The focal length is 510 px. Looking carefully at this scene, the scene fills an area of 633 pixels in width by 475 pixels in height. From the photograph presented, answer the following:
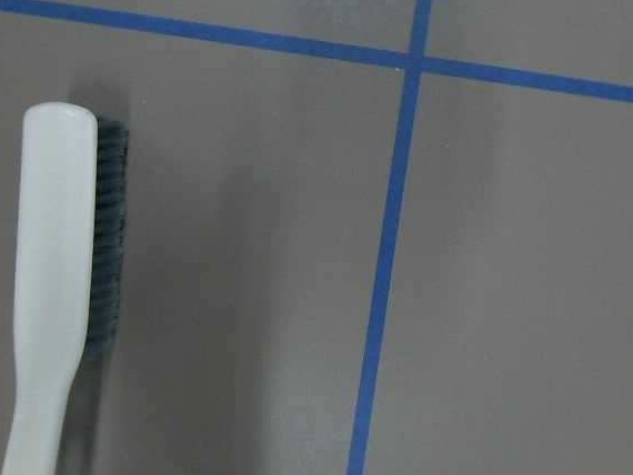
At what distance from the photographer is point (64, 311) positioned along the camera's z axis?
0.271 meters

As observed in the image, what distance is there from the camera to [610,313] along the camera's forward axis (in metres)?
0.321

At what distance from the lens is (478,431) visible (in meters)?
0.323

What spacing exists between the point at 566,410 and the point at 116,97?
1.126 feet

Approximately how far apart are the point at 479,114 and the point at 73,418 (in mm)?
316

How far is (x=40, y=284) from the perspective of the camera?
27.4 centimetres

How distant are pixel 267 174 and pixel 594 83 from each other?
21.2 centimetres

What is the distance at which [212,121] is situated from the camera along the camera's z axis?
31.8cm

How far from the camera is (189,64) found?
31.7cm

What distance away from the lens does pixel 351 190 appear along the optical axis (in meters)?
0.319

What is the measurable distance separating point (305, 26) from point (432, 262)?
0.166 metres

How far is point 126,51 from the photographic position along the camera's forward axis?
317 mm

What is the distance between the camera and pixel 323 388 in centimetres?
32.2

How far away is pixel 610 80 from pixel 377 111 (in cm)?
14.8

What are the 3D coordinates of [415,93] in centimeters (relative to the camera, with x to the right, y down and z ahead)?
(6.2, -8.9, 31.7)

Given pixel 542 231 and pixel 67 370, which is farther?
pixel 542 231

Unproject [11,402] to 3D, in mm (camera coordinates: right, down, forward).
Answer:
(-190, 103, 323)

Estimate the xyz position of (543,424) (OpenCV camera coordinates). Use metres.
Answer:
(0.144, 0.118, 0.323)

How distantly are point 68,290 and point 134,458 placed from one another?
0.407 feet

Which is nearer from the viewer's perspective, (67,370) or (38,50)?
(67,370)
